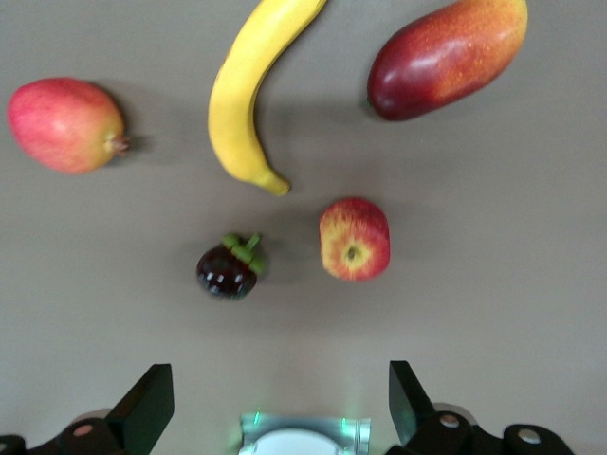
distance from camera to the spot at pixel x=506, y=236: 37 centimeters.
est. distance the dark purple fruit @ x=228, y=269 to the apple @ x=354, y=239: 13 centimeters.
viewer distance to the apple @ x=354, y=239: 32 centimeters.
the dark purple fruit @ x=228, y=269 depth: 36 centimeters.
